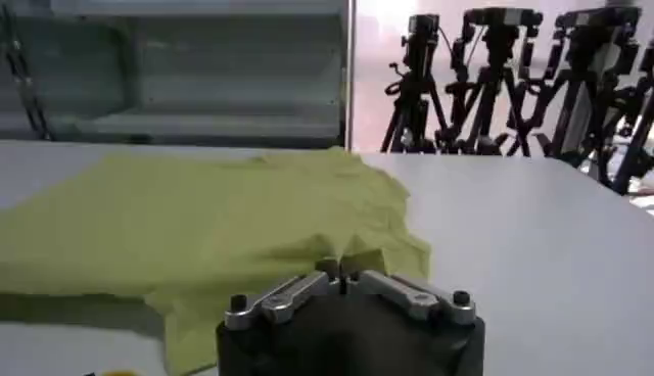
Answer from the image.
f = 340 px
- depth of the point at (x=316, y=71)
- About 1352 millimetres.
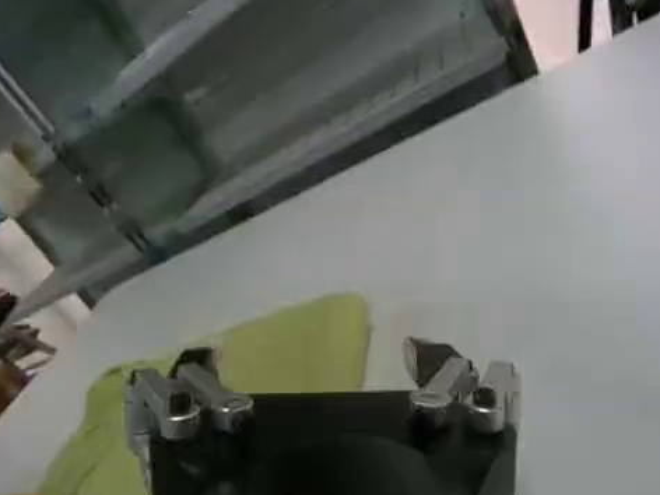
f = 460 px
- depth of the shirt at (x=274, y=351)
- About 352 millimetres.
